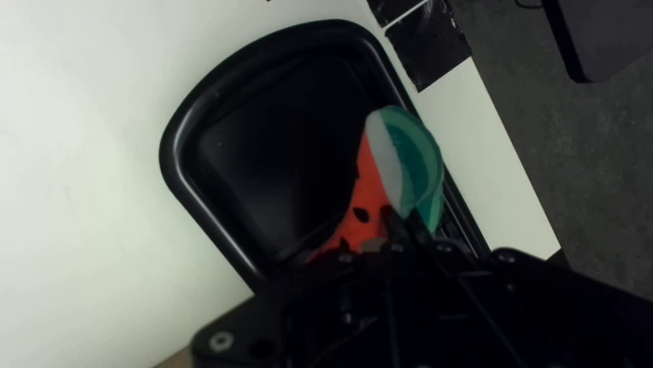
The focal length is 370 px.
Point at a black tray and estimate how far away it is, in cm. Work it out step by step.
Location: (261, 138)
Edges: (194, 218), (387, 59)
Span in pixels = √((387 − 194)² + (218 − 59)²) = 250 px
Physical span ≈ 15.0 cm
Depth = focal length × physical span / span in pixels = 370 × 15.0 / 250 = 22.2 cm
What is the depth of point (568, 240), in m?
1.25
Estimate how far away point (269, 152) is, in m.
0.25
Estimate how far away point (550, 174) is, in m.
1.18
